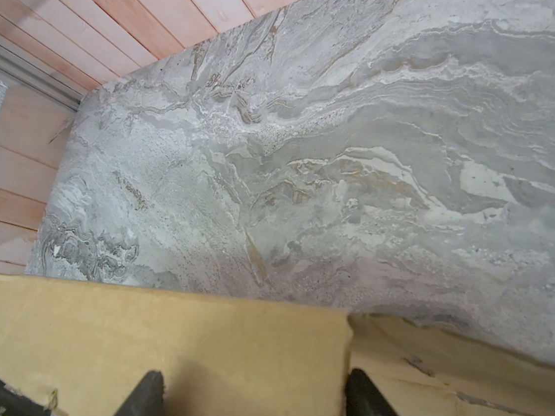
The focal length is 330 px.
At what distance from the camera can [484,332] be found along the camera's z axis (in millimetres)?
209

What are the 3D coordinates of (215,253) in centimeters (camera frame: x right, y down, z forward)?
(-6.5, 4.4, 33.8)

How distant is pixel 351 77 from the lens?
0.310m

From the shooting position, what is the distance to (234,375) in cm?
8.8

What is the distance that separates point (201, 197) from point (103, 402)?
10.89 inches

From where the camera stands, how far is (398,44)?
0.294m

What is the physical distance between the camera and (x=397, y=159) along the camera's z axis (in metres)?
0.265

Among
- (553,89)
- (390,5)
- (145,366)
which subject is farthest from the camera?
(390,5)

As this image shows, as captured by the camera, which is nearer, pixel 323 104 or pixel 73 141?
pixel 323 104

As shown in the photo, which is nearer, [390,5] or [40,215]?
[390,5]

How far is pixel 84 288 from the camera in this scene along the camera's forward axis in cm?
14.6

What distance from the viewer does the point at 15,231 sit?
2.035 feet

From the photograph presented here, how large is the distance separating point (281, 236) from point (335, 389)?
22.7 cm

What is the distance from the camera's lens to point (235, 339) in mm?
93

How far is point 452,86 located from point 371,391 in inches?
9.56

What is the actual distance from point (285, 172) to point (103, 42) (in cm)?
41.7

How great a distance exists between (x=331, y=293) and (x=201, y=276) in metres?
0.141

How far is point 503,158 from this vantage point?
8.99 inches

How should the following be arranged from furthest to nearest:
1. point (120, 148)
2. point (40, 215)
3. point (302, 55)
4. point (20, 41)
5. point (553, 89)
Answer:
point (40, 215)
point (20, 41)
point (120, 148)
point (302, 55)
point (553, 89)

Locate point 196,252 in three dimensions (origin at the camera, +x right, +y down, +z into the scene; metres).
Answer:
(-0.088, 0.045, 0.352)

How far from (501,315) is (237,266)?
20.3 cm

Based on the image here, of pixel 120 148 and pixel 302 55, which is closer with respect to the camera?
pixel 302 55

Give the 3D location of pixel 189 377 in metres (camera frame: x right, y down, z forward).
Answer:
(-0.026, 0.045, 0.095)
